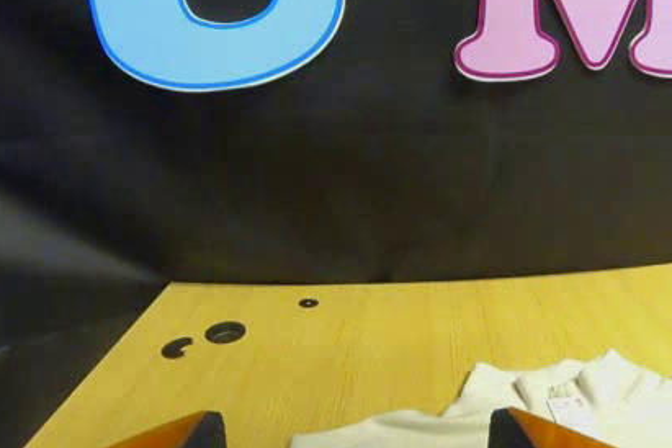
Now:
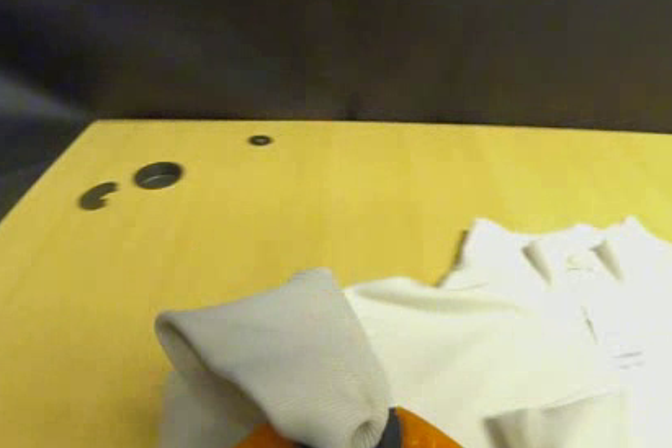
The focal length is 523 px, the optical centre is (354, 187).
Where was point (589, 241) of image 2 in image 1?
[572, 373]
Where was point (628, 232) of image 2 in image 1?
[607, 363]
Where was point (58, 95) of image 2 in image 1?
[137, 262]
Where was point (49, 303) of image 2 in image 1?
[141, 429]
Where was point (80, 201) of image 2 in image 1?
[162, 352]
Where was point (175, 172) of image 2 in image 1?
[239, 330]
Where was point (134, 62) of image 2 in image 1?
[202, 238]
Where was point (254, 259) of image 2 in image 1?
[300, 400]
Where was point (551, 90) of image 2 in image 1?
[552, 242]
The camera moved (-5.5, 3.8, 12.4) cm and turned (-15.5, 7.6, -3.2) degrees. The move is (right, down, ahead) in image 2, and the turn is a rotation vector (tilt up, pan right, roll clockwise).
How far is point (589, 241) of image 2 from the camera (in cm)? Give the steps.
Same point in image 1: (572, 373)
Lens distortion: too large to triangulate
Depth by eye ~ 40.8 cm
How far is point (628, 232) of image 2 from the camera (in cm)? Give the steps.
Same point in image 1: (607, 363)
Lens distortion: too large to triangulate
Depth by eye ~ 40.5 cm
